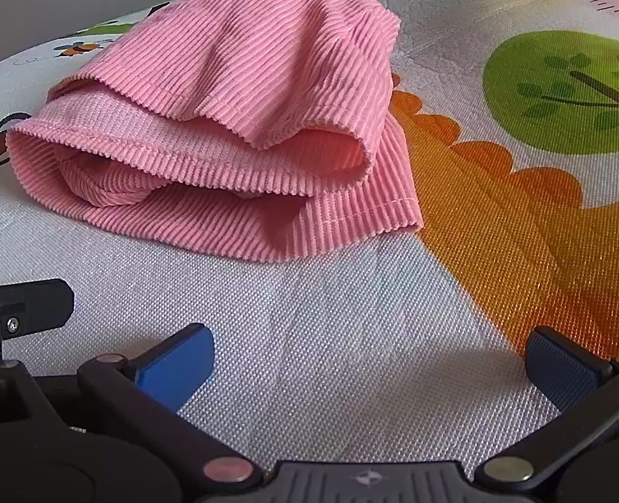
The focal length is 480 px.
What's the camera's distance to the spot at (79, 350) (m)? Estimated at 0.162 m.
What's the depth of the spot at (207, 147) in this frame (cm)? That's 19.7 cm.
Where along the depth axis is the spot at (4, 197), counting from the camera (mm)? That's 241 mm.
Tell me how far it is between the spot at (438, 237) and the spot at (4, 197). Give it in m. Around 0.242 m, point to point.
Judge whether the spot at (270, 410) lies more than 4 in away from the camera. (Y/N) Y.
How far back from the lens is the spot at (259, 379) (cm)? The camera is 15.2 cm from the spot at (259, 379).
